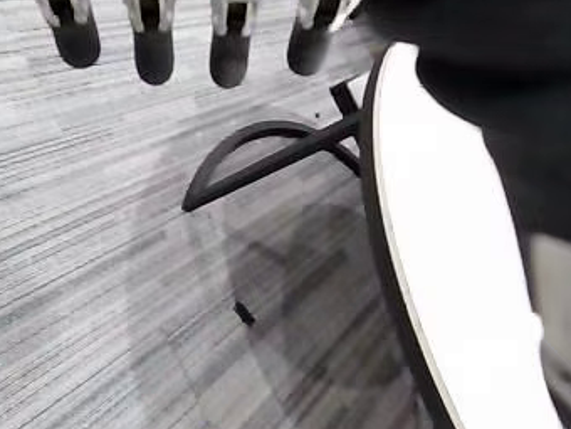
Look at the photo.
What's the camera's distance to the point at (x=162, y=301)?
It's about 605 millimetres away.

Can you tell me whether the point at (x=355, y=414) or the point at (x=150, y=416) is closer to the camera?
The point at (x=150, y=416) is the nearer one.

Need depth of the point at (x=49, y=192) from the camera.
The camera is 537 millimetres from the point at (x=49, y=192).

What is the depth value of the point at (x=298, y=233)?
The depth is 833 millimetres.

